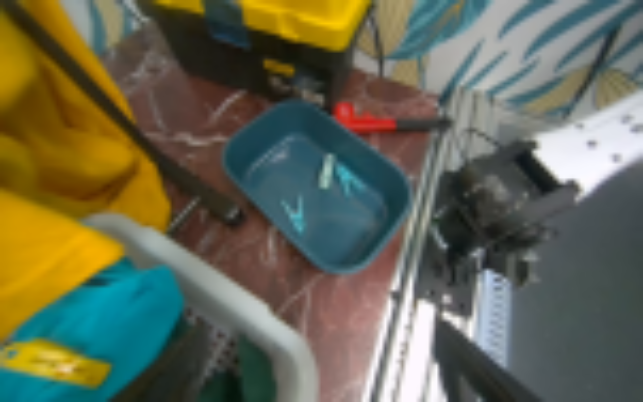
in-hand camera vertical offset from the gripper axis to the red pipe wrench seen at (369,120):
25 mm up
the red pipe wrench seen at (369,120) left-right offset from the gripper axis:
87 mm to the right
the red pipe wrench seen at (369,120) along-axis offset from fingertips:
361 mm
